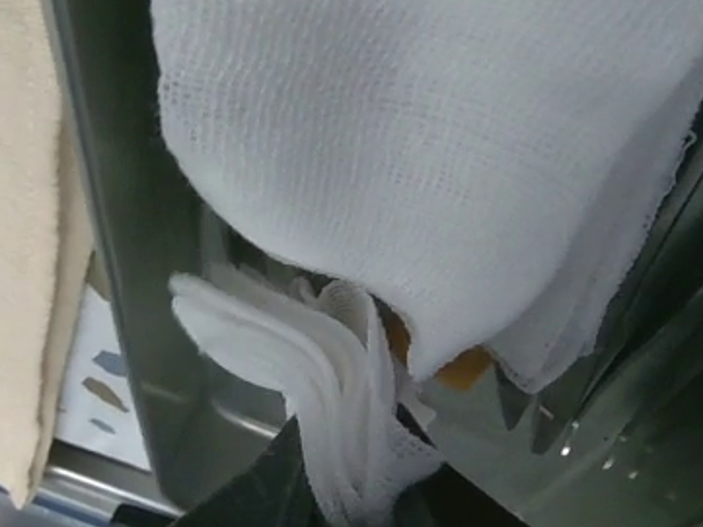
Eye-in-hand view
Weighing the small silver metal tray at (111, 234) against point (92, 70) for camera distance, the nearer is point (92, 70).
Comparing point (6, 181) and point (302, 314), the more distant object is point (6, 181).
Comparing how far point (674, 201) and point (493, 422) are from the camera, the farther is point (493, 422).
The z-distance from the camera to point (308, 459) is 105 mm.
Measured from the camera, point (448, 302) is 88 mm away.
